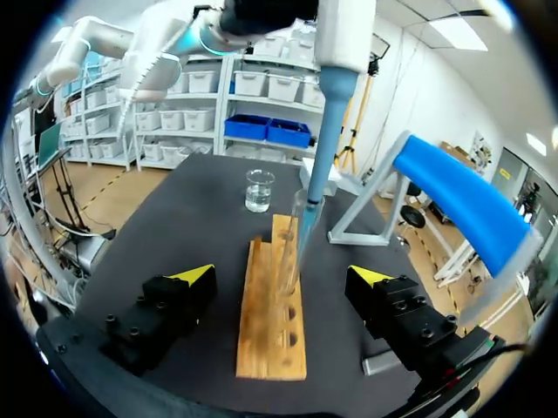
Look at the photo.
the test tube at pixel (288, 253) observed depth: 5.9in
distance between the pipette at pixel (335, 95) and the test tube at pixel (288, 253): 4.8in
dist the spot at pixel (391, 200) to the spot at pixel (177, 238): 111.2in
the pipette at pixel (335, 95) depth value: 3.1in
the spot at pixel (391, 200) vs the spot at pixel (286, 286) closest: the spot at pixel (286, 286)
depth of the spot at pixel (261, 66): 65.5in
